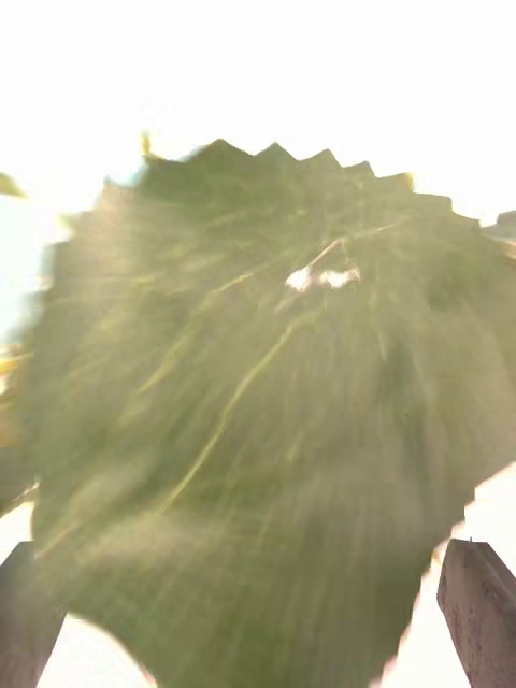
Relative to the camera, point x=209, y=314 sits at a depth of 176 mm.
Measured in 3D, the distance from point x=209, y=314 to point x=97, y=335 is 46 mm.
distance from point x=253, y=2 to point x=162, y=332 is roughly 226 mm
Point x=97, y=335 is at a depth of 170 mm.
